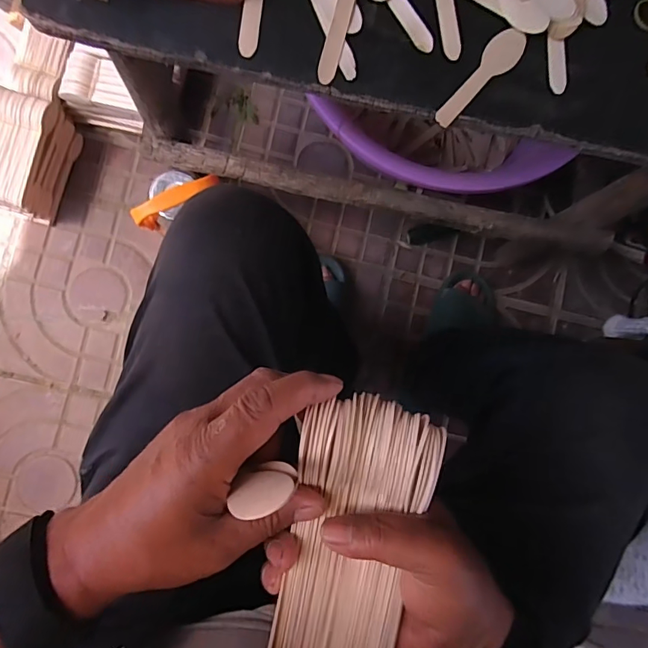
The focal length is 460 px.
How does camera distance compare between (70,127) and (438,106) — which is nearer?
(438,106)

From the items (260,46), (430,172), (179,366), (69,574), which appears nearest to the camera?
(69,574)

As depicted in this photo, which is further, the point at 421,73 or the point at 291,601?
the point at 421,73

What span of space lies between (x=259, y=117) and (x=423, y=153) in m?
0.30

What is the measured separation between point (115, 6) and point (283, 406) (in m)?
0.39

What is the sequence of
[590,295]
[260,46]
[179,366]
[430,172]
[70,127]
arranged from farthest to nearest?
[590,295] > [70,127] > [430,172] > [260,46] > [179,366]

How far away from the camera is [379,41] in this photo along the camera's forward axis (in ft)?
1.33

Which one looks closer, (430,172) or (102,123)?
(430,172)

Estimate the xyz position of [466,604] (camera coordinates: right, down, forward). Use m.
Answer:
(0.069, 0.137, 0.227)

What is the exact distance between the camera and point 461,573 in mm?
225

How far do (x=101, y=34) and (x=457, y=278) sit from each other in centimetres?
65.0

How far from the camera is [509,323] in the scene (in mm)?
821

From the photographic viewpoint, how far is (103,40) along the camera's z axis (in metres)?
0.39

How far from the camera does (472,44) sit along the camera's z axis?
0.41 meters

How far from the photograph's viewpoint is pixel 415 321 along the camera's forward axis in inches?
33.21

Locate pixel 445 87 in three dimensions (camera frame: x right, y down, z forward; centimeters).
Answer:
(10.7, -20.8, 40.7)

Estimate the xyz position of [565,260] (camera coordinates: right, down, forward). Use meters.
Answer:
(0.463, -0.122, 0.890)

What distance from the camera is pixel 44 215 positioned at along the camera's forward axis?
2.499 feet

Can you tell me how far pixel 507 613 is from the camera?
0.779ft

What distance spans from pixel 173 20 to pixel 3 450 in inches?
27.66

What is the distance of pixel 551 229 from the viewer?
25.00 inches

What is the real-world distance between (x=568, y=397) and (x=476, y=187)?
39.1 centimetres

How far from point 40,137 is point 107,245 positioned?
18.4 cm
